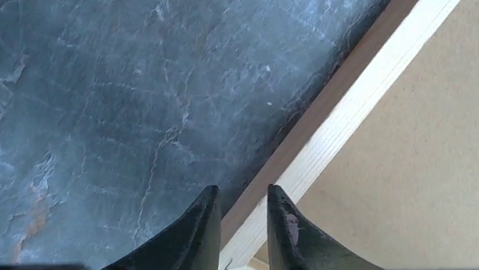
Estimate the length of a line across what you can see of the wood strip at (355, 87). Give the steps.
Real span ≈ 2.1 cm
Edge pixels: (337, 72), (376, 103)
Span in the image = sqrt((376 - 337)^2 + (103 - 72)^2) = 50 px
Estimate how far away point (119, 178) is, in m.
0.176
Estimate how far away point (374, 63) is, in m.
0.157
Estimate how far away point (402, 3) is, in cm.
15.9
